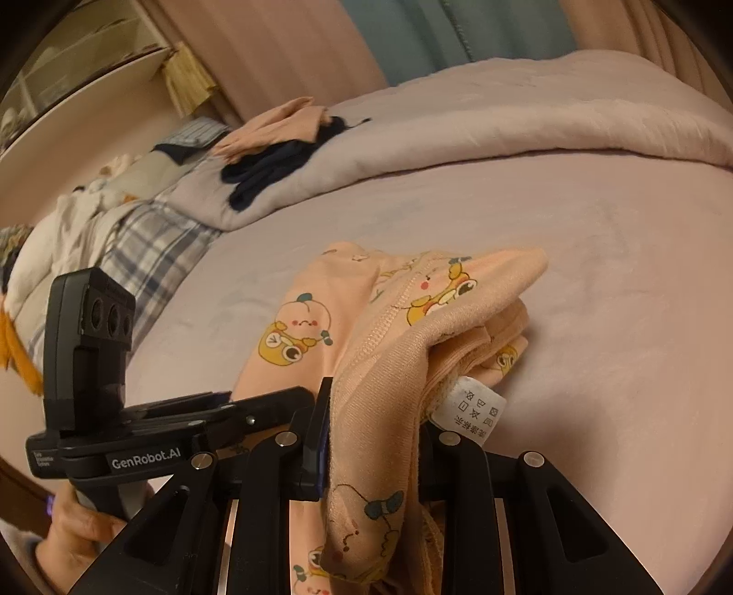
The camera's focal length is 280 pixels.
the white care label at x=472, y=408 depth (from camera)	11.3 centimeters
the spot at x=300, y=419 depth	9.1 centimeters
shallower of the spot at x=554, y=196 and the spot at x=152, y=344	the spot at x=554, y=196
